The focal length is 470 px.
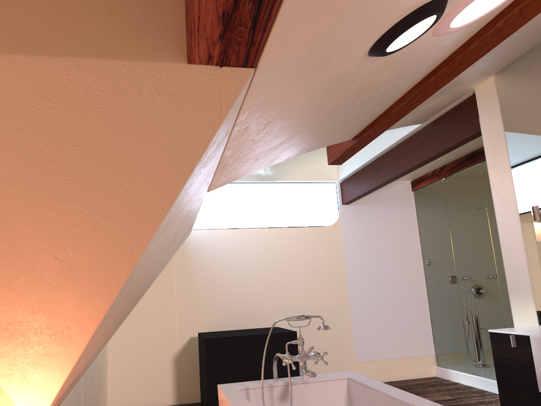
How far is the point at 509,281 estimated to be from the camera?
311 centimetres

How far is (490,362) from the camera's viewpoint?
4.90 metres

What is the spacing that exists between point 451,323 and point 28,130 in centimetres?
548

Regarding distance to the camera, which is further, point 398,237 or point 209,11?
point 398,237

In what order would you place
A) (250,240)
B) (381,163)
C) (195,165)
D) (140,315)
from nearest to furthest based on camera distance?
(195,165) → (381,163) → (140,315) → (250,240)

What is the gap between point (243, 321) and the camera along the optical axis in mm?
5455

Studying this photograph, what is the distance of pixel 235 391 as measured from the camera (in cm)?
240

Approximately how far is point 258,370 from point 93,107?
3.78 meters

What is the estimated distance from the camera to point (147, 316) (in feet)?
17.2

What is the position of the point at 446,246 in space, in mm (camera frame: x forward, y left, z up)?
(5563, -2087, -295)

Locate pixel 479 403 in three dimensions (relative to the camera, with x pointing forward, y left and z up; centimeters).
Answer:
(447, -200, -173)

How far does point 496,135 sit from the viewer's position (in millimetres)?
3195

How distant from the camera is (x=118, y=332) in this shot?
514cm

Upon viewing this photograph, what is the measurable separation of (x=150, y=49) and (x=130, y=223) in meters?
0.47

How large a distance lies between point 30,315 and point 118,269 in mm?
364

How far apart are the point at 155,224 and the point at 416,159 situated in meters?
3.49

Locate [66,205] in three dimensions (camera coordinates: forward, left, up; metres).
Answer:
(1.08, 0.47, 0.04)

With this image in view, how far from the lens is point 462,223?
5248 mm

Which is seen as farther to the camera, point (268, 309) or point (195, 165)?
point (268, 309)

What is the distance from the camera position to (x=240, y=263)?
556 cm

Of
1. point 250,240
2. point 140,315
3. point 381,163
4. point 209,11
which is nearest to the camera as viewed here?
point 209,11

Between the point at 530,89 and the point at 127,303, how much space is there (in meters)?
2.65
